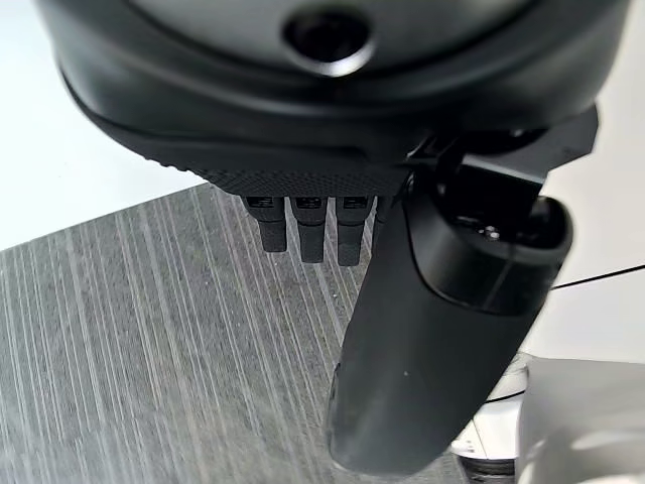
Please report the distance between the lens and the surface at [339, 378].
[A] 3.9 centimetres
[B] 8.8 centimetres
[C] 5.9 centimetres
B
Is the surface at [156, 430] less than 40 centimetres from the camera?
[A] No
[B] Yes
A
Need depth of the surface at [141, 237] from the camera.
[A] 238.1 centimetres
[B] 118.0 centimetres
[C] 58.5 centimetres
C
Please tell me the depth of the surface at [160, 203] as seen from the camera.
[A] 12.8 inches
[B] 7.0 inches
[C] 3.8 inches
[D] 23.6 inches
D
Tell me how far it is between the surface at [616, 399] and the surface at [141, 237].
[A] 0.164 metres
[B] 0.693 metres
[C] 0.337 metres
B
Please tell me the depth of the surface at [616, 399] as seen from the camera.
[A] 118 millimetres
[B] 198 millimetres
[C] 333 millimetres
B
